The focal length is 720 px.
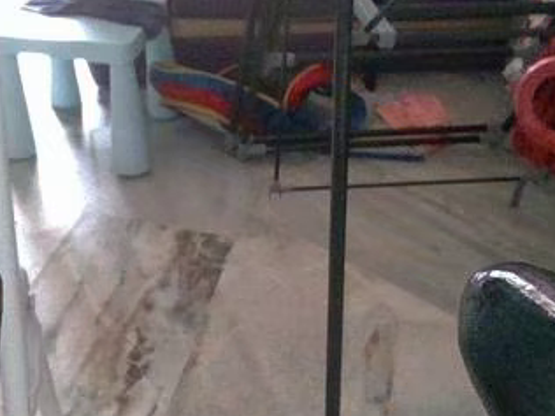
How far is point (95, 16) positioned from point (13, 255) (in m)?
0.95

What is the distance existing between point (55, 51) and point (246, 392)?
68.5 centimetres

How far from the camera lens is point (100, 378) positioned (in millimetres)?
977

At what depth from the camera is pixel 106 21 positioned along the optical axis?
1.29 metres

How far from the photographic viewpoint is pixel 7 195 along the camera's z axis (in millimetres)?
450

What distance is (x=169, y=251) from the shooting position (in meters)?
1.21

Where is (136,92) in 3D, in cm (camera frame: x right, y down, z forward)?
(-26.0, -21.2, 129.8)

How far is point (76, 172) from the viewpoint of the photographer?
137.2 centimetres

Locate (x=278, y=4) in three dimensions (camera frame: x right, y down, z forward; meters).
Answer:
(-0.001, -0.298, 1.069)

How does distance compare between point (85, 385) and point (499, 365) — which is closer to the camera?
point (499, 365)

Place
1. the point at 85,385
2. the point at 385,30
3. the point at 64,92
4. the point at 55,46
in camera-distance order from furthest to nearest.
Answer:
the point at 64,92
the point at 55,46
the point at 85,385
the point at 385,30

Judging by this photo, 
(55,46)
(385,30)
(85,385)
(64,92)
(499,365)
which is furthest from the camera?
(64,92)

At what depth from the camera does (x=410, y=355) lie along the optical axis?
1.07 meters

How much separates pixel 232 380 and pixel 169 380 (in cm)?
8.9

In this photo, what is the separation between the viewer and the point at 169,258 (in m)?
1.19

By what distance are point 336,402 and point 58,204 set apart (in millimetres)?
707

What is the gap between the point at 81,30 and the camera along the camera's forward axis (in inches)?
49.40

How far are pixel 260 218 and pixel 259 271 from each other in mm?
141

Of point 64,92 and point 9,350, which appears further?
point 64,92

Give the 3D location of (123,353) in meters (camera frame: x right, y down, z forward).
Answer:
(-0.225, 0.214, 1.020)

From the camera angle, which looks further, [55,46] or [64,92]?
[64,92]

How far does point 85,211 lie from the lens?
127.8 centimetres

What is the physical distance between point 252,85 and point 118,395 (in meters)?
0.59
